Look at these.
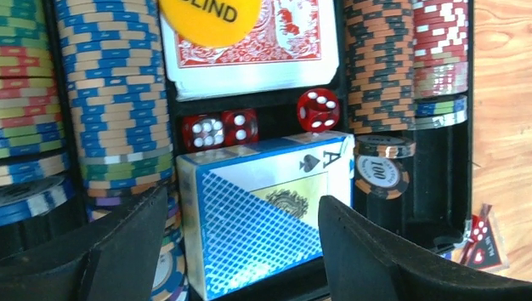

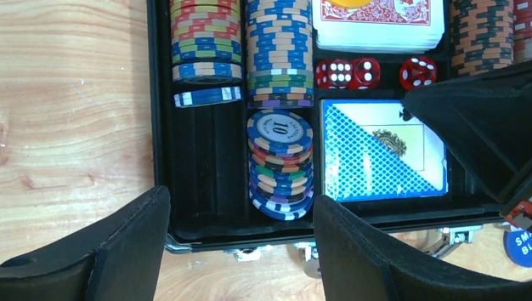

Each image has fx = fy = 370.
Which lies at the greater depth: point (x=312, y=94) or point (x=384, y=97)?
point (x=384, y=97)
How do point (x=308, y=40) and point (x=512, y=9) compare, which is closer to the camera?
point (x=308, y=40)
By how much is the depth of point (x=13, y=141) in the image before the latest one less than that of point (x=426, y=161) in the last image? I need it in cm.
13.0 cm
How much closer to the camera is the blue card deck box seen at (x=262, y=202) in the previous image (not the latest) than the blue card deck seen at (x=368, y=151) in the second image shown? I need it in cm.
6.8 cm
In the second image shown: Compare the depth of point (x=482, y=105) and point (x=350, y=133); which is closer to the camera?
point (x=482, y=105)
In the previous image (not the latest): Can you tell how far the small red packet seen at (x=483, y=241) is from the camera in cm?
around 32.6 cm
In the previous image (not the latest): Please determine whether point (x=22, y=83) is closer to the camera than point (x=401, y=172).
yes
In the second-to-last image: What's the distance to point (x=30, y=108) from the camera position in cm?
around 12.5 cm
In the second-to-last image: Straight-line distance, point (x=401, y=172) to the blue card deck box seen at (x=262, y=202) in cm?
around 10.7 cm
